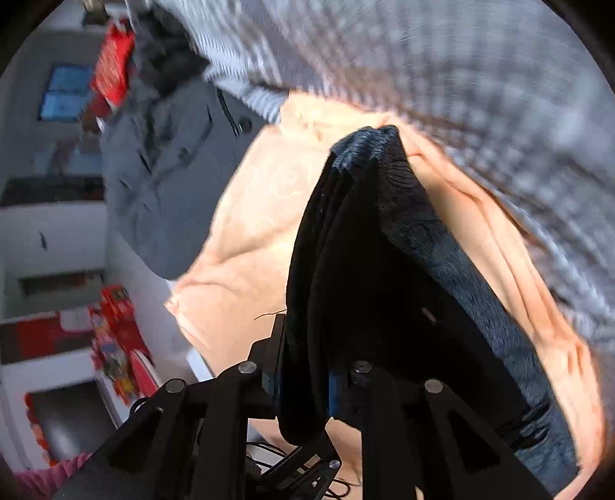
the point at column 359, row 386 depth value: 7.1 centimetres
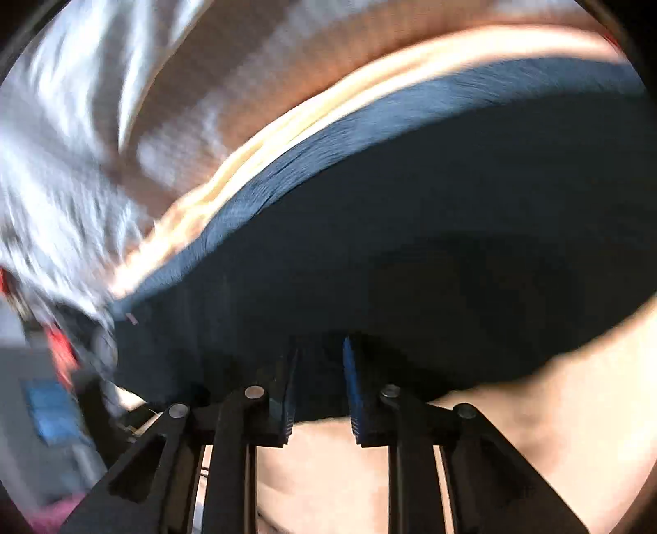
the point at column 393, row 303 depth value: 12.7 centimetres
